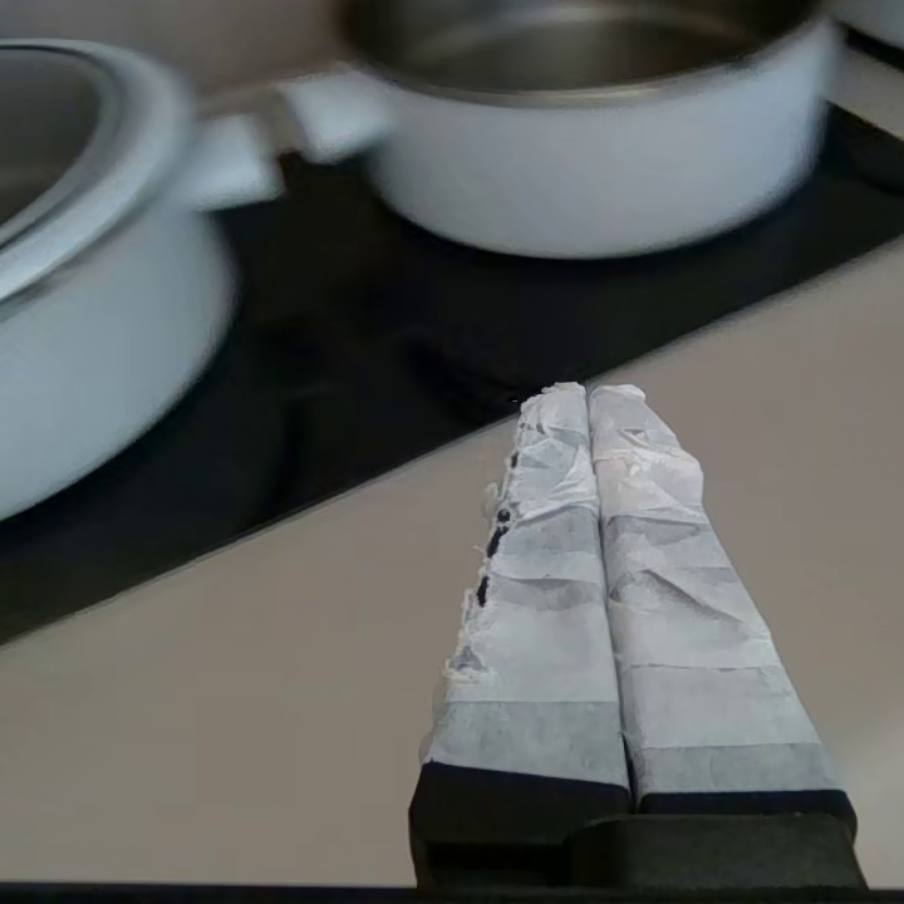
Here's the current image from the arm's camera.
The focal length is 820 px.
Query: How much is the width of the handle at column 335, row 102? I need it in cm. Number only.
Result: 5.3
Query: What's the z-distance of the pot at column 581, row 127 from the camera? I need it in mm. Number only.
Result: 433
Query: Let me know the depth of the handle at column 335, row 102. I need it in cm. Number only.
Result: 47.9
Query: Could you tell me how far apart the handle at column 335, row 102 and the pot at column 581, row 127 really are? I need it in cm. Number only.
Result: 15.3
